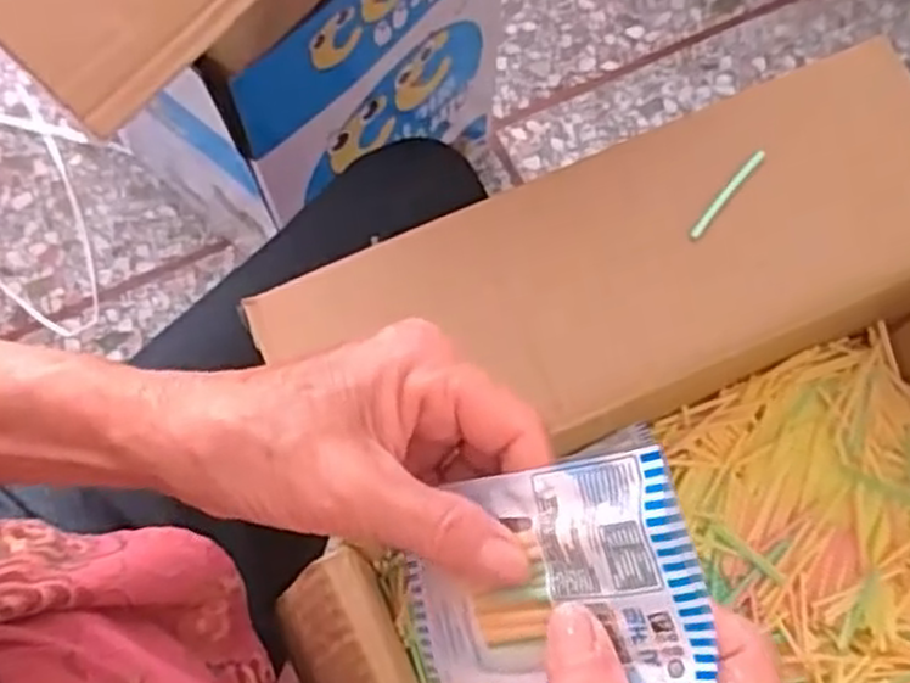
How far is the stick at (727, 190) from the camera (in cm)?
49.9
